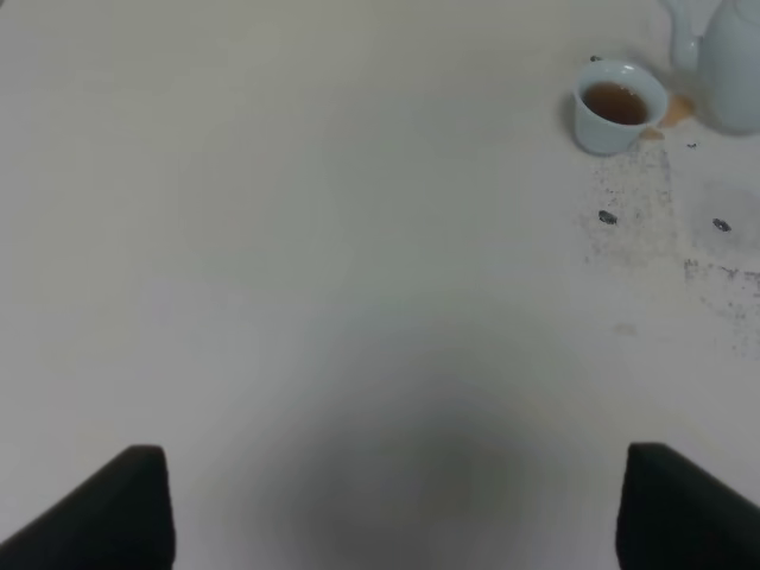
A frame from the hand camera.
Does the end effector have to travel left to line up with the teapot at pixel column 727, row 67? no
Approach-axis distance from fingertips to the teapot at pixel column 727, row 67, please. 14.9 in
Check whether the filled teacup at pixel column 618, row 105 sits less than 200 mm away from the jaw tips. no
